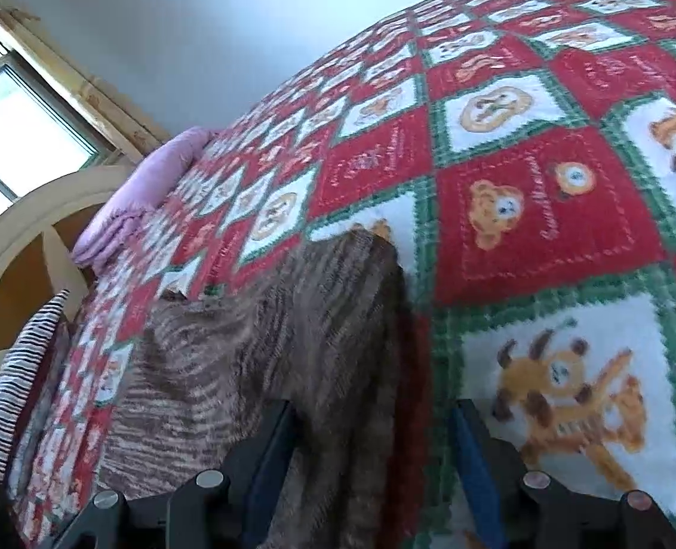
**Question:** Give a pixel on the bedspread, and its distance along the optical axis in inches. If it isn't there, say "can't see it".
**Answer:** x=605, y=260, 4 inches

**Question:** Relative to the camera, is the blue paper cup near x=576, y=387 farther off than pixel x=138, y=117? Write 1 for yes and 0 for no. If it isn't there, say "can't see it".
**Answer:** can't see it

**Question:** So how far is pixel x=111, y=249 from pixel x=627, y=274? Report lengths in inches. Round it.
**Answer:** 49 inches

